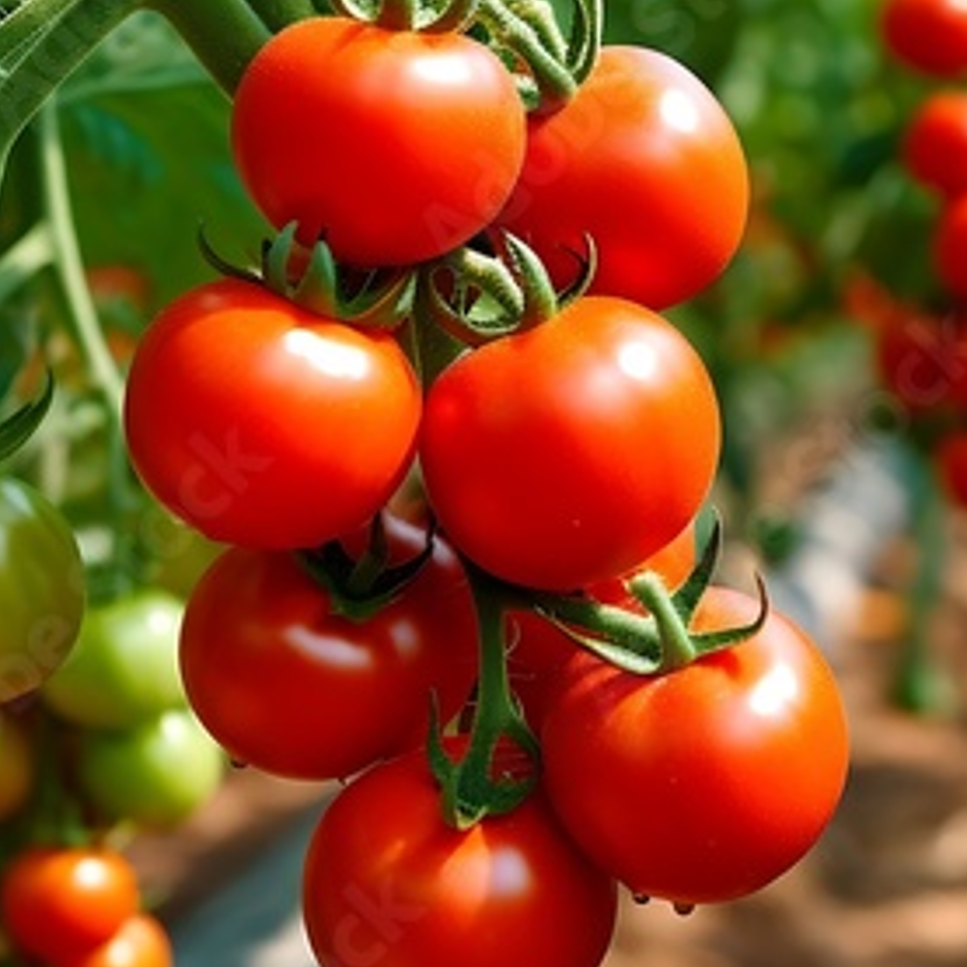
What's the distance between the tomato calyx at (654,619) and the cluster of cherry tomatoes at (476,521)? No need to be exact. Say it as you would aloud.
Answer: three centimetres
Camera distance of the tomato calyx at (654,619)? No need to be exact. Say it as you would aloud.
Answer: forty-eight centimetres
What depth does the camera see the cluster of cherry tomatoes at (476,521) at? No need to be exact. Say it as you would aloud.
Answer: forty-seven centimetres
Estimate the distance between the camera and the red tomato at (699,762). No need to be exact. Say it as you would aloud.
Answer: forty-seven centimetres
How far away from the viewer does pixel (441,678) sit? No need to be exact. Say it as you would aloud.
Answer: fifty centimetres
